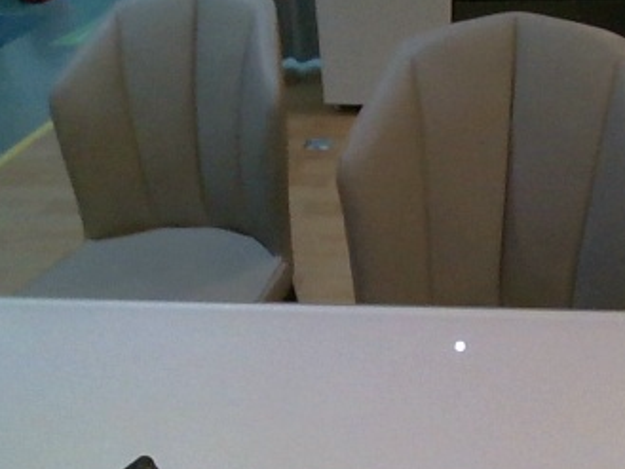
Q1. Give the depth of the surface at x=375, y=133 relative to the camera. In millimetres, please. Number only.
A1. 973

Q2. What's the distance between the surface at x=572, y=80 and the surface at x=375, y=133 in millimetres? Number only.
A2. 266

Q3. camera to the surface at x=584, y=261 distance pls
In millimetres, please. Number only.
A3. 976

